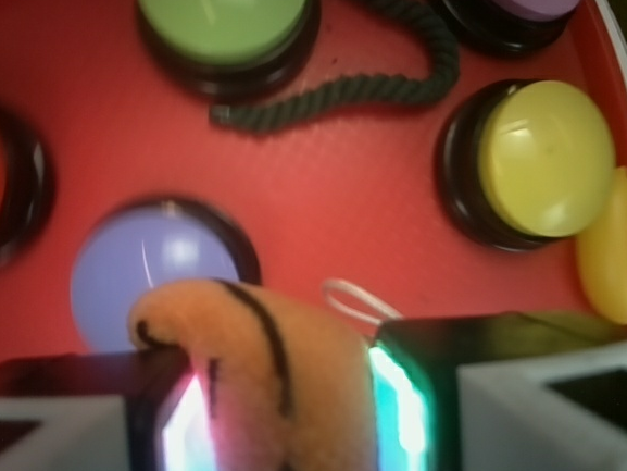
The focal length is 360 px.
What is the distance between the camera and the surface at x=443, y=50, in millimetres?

179 millimetres

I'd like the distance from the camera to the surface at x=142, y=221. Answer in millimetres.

141 millimetres

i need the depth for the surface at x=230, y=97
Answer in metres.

0.165 metres

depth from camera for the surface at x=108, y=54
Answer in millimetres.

164 millimetres

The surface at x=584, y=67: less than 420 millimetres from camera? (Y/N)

Y

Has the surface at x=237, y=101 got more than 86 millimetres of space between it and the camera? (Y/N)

Y

